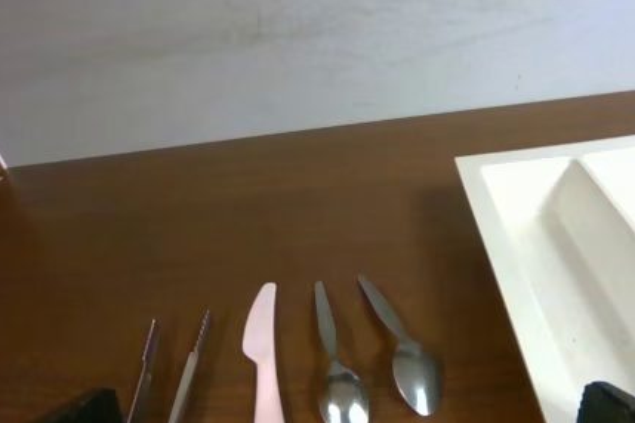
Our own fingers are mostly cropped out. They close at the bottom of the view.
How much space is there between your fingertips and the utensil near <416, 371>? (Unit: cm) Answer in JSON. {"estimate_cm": 19.2}
